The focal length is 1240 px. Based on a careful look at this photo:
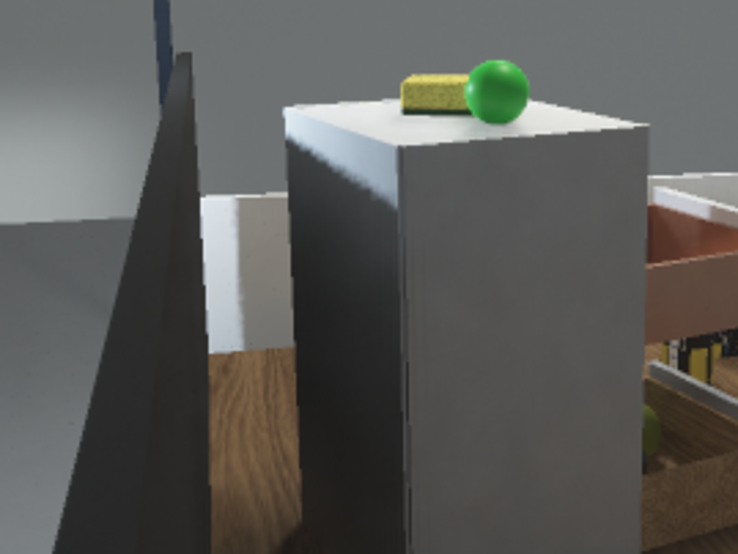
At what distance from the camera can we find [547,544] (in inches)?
44.38

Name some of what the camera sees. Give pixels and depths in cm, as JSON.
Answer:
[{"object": "ball", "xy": [497, 91], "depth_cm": 105.5}]

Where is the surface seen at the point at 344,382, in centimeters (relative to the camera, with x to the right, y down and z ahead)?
(-2.2, 9.7, 116.3)

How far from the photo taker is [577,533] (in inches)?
44.82

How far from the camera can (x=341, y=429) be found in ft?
3.89

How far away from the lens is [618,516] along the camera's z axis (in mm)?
1154

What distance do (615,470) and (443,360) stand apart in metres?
0.22

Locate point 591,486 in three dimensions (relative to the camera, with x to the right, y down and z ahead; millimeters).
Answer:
(203, 193, 1133)

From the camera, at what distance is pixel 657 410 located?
1438 mm

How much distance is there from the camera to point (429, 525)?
1.07 metres

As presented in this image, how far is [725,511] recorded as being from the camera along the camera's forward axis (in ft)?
4.04

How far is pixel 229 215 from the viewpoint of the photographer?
1.95 metres

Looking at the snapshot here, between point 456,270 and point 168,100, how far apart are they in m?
0.39

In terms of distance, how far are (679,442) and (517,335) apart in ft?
1.43
